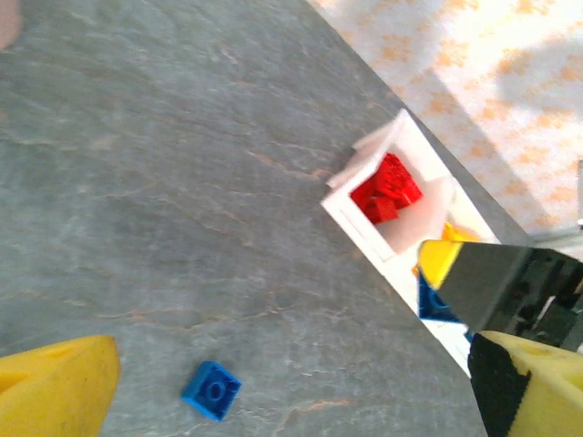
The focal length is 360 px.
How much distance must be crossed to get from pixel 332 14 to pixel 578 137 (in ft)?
1.64

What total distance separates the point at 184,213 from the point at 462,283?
23.0cm

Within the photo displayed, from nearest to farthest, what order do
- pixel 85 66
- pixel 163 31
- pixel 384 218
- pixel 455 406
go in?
pixel 85 66 < pixel 163 31 < pixel 384 218 < pixel 455 406

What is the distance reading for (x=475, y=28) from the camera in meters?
0.55

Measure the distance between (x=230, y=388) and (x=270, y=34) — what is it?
1.388 ft

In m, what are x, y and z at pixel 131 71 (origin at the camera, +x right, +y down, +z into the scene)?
(-0.145, -0.138, 0.331)

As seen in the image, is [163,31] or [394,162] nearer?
[163,31]

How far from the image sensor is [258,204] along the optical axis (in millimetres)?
378

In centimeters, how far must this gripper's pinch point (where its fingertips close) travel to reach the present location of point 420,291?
17.9

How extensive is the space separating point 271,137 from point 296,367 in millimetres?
250

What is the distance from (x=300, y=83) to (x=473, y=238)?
33.7 centimetres

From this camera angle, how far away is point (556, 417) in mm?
64

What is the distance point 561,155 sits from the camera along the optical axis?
0.69 metres

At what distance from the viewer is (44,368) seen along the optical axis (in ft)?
0.24

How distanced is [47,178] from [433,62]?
0.59 m

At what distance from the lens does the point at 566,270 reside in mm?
188

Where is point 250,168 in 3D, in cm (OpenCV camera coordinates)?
(-4.0, -5.4, 38.4)

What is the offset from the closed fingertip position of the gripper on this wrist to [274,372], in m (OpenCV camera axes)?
(-0.013, 0.108, 0.239)

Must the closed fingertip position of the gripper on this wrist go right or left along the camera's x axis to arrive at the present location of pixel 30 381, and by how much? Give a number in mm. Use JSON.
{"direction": "left", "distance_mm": 50}

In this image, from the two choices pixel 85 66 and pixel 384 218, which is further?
pixel 384 218

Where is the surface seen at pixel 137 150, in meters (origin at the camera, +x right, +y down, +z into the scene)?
(-0.131, -0.060, 0.312)

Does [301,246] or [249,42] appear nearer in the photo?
[301,246]

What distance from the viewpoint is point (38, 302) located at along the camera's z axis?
0.785 feet

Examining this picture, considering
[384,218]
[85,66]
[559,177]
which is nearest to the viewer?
[85,66]

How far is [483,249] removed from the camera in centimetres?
21.0

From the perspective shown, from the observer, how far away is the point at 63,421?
0.07m

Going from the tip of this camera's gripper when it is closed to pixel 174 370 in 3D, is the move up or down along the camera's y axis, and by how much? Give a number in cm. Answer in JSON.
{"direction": "down", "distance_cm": 8.4}
